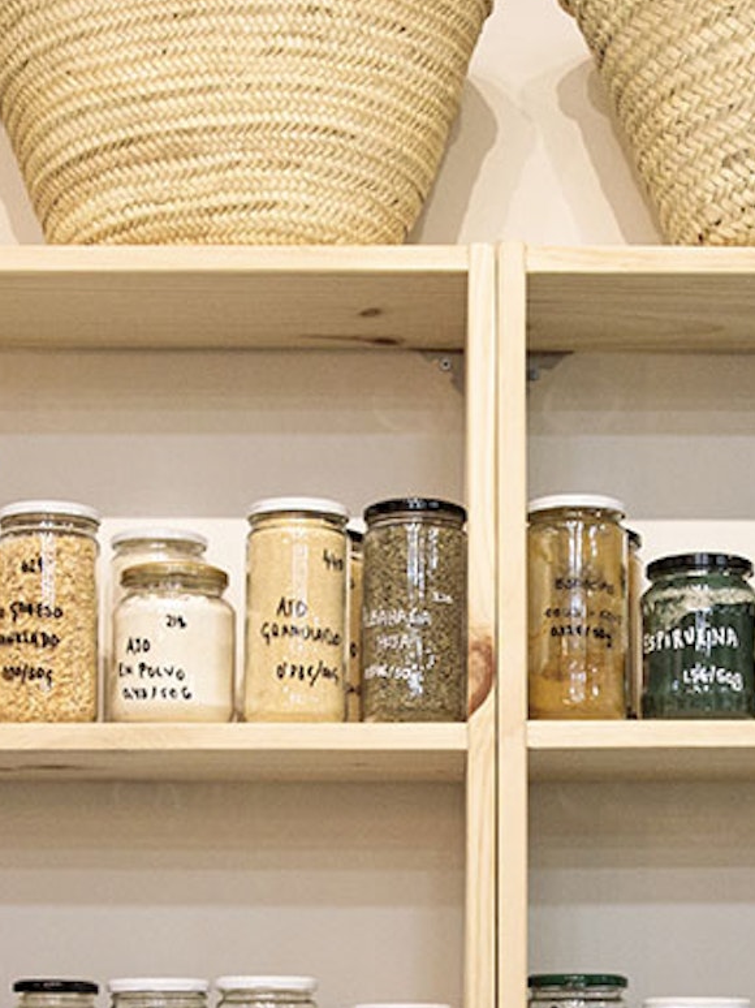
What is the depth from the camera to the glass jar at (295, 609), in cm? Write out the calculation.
Edge pixels: (300, 497), (292, 722)
Physical span across the line of sight ≈ 16.7 cm
Span in the image = √((300 - 292)² + (722 - 497)²) = 225 px
Focal length ≈ 2530 px
Depth = focal length × physical span / span in the image = 2530 × 16.7 / 225 = 187.8 cm
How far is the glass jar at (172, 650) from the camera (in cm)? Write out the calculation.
Edge pixels: (172, 558), (172, 722)
Physical span across the line of sight ≈ 12.0 cm
Span in the image = 722 - 558 = 164 px
Depth = focal length × physical span / span in the image = 2530 × 12.0 / 164 = 185.1 cm
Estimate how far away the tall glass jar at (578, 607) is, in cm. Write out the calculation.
Edge pixels: (577, 494), (580, 719)
Physical span across the line of sight ≈ 16.8 cm
Span in the image = √((580 - 577)² + (719 - 494)²) = 225 px
Depth = focal length × physical span / span in the image = 2530 × 16.8 / 225 = 188.9 cm
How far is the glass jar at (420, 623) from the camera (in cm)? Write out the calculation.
Edge pixels: (414, 497), (414, 722)
Physical span across the line of sight ≈ 16.7 cm
Span in the image = 722 - 497 = 225 px
Depth = focal length × physical span / span in the image = 2530 × 16.7 / 225 = 187.8 cm
